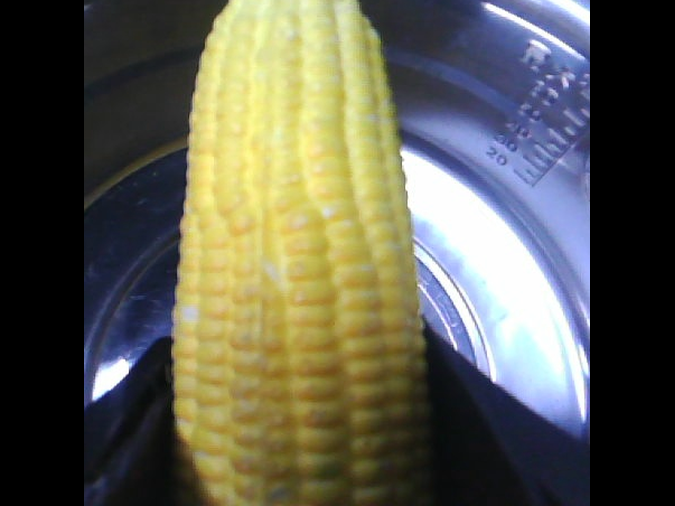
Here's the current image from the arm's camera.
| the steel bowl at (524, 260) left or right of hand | right |
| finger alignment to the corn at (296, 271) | left: 1 millimetre / up: 34 millimetres |
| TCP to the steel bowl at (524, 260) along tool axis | 59 millimetres |
